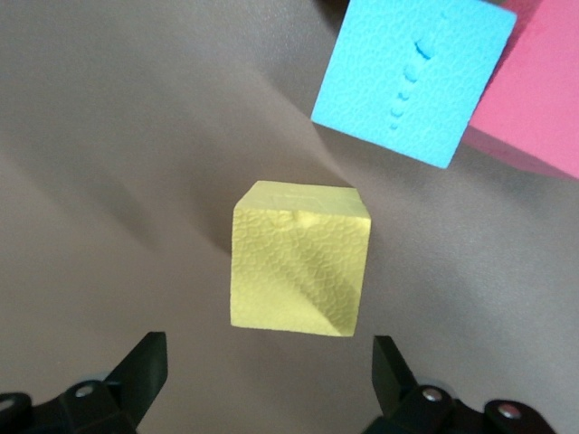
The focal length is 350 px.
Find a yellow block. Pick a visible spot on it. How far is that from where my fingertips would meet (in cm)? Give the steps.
Where the fingertips would meet: pixel (270, 353), depth ≈ 16.4 cm
Yellow block: pixel (300, 235), depth ≈ 15.2 cm
Forward = object depth - fingertip depth = 15.2 - 16.4 = -1.2 cm
Right of the fingertips ≈ 1.4 cm
Down from the fingertips ≈ -5.6 cm
Distance = √(forward² + right² + down²) = √((-1.2)² + 1.4² + (-5.6)²) = 5.9 cm
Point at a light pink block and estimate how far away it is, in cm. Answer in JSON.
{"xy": [523, 124], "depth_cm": 13.6}
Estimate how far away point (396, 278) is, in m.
0.222
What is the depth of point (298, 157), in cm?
20.5
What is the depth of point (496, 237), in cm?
21.0
